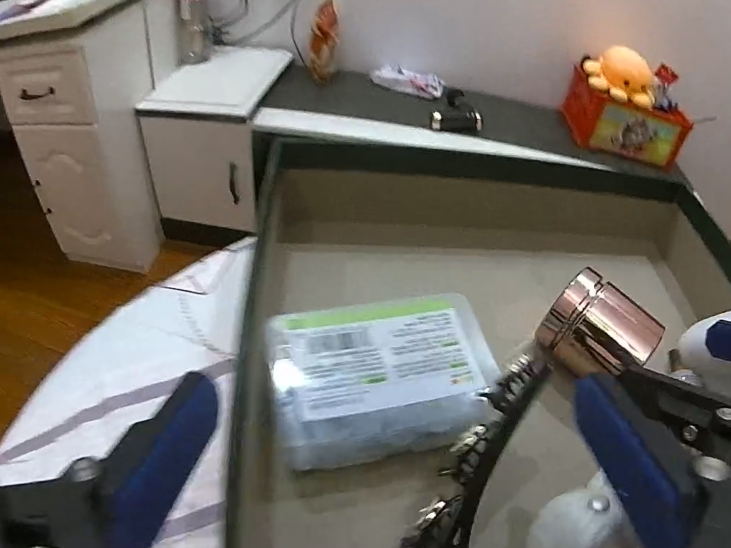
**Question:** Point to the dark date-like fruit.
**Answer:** I can't spot any dark date-like fruit.

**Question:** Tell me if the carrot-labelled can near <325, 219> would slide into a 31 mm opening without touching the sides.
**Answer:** I'd need a view that shows the carrot-labelled can, and this one doesn't.

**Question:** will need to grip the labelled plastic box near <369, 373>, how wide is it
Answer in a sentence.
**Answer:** In reality, the labelled plastic box near <369, 373> is 63 mm wide.

